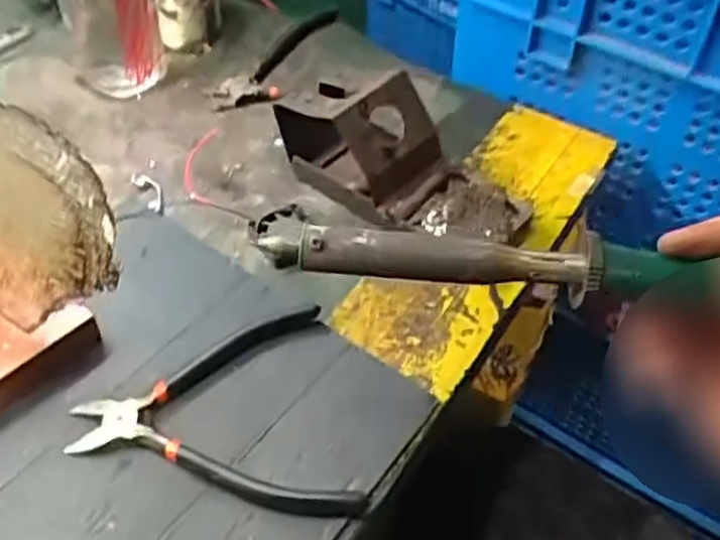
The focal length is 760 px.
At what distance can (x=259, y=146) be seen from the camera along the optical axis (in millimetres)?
582

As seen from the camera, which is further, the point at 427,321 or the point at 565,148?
the point at 565,148

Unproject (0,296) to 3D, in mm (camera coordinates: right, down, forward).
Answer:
(-193, 14, 408)

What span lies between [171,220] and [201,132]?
0.096m

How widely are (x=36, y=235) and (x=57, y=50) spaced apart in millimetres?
322

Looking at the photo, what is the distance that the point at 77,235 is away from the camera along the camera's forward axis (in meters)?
0.380

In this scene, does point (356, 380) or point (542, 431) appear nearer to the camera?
point (356, 380)

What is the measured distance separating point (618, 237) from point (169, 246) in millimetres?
389

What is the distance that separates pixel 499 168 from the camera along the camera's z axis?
0.567m

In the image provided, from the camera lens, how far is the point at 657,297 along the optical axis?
0.327 meters

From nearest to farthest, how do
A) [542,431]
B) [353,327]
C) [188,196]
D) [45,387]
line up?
[45,387] < [353,327] < [188,196] < [542,431]

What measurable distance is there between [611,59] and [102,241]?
1.319 feet

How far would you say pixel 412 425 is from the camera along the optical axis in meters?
0.430

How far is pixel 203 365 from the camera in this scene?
429mm

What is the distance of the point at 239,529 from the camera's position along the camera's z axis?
0.374 m

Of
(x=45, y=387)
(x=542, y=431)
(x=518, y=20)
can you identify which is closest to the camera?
(x=45, y=387)

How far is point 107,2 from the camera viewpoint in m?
0.560

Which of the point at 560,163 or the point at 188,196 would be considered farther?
the point at 560,163

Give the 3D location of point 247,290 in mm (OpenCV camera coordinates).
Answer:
(-70, 13, 476)

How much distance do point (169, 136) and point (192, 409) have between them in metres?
0.247

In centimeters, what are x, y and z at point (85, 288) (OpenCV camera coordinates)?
(-14.5, 1.0, 40.1)

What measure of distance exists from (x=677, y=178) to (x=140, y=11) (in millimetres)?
444

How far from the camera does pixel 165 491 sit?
381 millimetres
